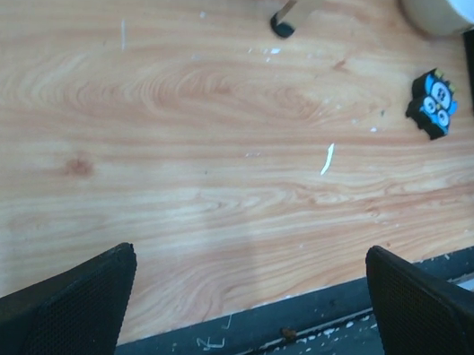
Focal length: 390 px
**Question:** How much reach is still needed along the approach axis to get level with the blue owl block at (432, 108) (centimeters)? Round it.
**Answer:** I'd say 26cm.

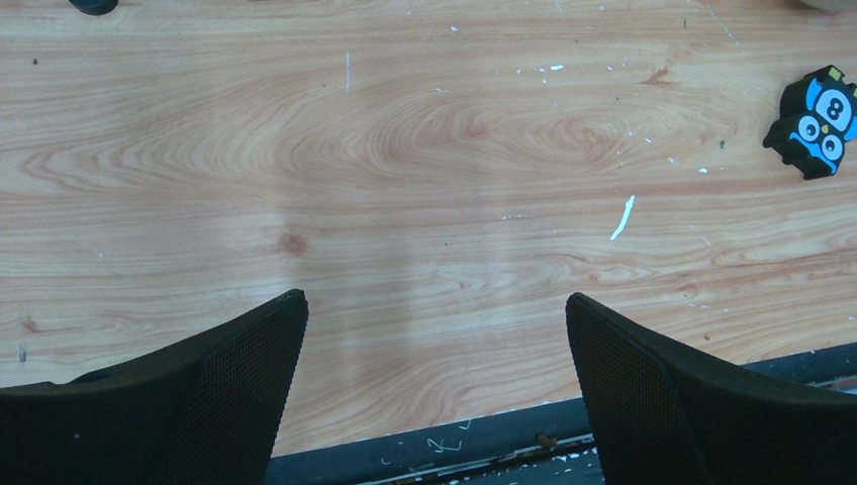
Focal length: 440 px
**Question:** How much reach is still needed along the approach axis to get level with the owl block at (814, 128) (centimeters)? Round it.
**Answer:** I'd say 18cm.

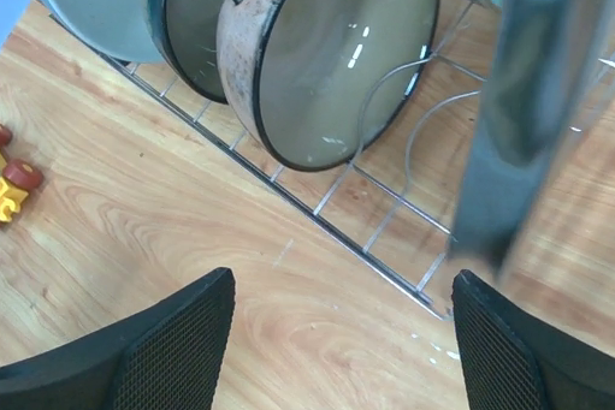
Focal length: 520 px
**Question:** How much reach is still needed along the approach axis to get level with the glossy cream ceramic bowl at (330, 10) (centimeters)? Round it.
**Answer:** I'd say 18cm.

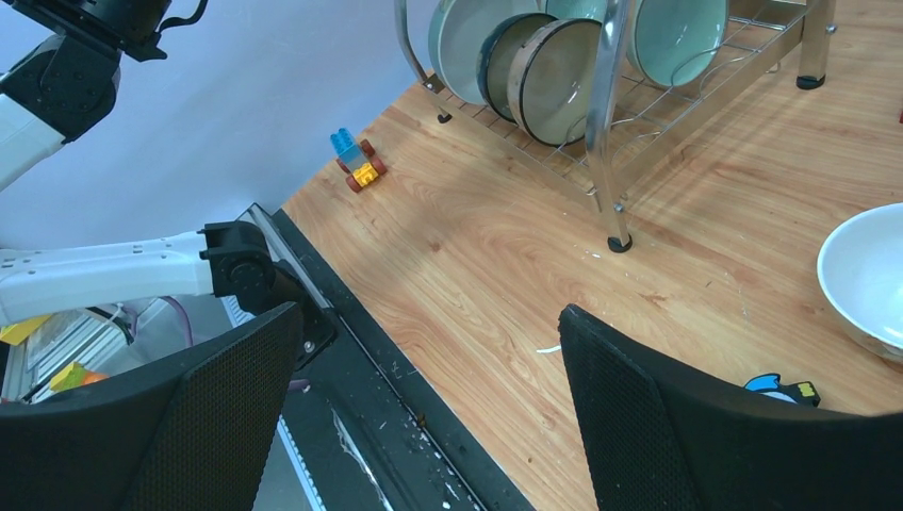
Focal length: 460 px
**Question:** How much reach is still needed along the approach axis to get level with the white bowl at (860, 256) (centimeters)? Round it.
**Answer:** I'd say 13cm.

